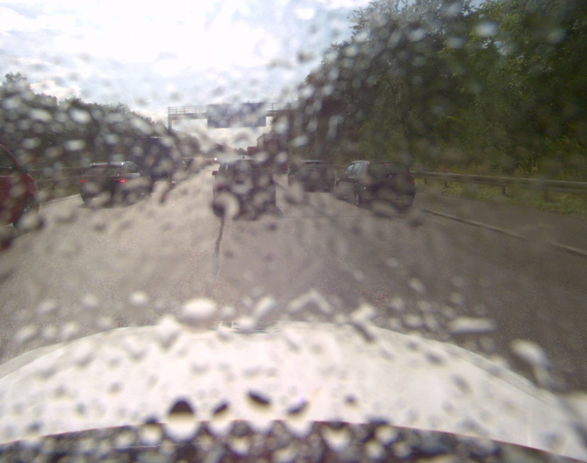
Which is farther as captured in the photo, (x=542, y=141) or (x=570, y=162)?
(x=542, y=141)

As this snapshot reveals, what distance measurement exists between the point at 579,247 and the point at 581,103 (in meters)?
13.1

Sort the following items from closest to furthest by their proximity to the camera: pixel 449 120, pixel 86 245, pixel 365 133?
pixel 86 245 < pixel 449 120 < pixel 365 133

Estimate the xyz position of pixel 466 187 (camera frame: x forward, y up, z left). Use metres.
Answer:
(18.62, 1.86, -6.77)

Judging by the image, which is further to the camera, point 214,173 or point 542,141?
point 542,141

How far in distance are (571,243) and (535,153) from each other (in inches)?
509

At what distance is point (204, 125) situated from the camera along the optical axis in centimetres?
5707

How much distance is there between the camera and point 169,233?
8.86 m

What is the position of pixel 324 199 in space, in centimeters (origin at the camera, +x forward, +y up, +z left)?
(1579, 117, -99)

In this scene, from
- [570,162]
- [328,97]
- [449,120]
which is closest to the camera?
[570,162]

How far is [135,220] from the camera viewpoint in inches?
414

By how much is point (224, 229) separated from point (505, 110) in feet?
54.3

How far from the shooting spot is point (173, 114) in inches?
2229

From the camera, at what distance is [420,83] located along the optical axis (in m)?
33.0

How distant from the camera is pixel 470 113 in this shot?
27.2m

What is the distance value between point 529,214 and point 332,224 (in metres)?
5.38

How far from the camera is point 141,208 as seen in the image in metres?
13.1

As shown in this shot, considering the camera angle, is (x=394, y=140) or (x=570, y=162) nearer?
(x=570, y=162)

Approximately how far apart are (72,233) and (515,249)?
8125 mm

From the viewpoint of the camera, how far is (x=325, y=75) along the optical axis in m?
58.1

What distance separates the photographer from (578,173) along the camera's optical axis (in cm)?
1654

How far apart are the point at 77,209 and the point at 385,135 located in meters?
34.2

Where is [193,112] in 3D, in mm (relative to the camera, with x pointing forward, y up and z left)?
(56326, 15837, 13719)
